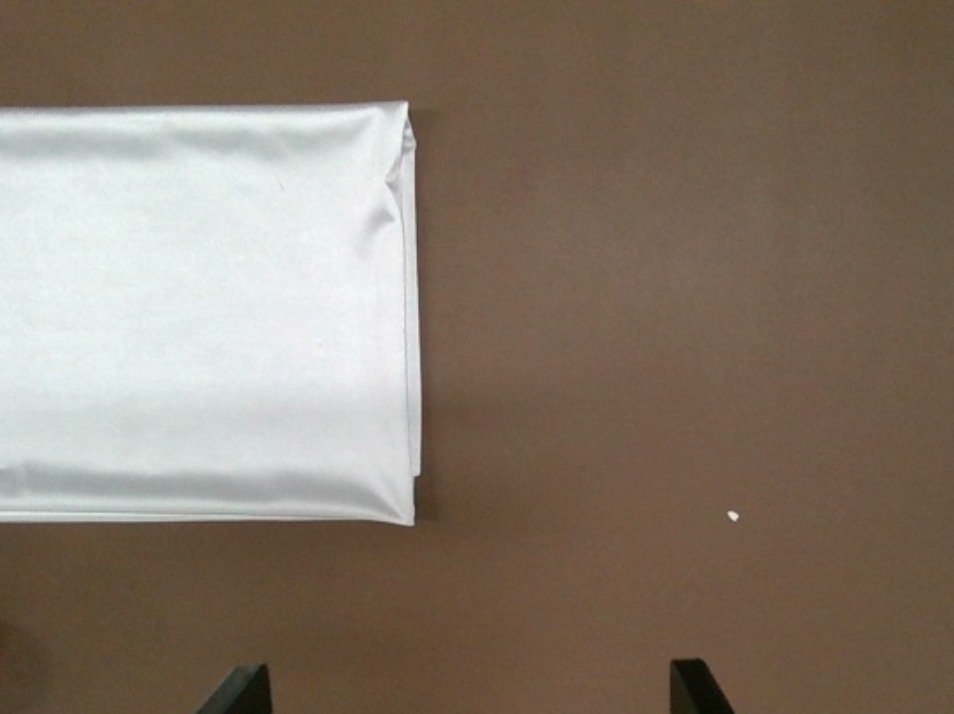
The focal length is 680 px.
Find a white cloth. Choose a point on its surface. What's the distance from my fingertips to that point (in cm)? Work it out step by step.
Where the fingertips would meet: at (472, 669), depth ≈ 16.4 cm
White cloth: at (188, 310), depth ≈ 57.3 cm
Ahead = object depth - fingertip depth = 57.3 - 16.4 = 40.9 cm
Right of the fingertips ≈ -26.9 cm
Down from the fingertips ≈ -15.5 cm
Total distance = sqrt(ahead^2 + right^2 + down^2) = sqrt(40.9^2 + (-26.9)^2 + (-15.5)^2) = 51.3 cm
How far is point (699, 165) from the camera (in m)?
0.552
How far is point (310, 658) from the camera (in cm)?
62.3
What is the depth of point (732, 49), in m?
0.538
